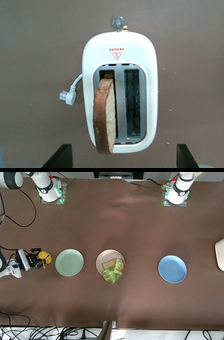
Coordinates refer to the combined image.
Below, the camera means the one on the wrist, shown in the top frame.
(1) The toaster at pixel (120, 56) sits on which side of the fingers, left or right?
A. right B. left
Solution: B. left
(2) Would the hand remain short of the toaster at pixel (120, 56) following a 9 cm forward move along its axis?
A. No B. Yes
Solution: B. Yes
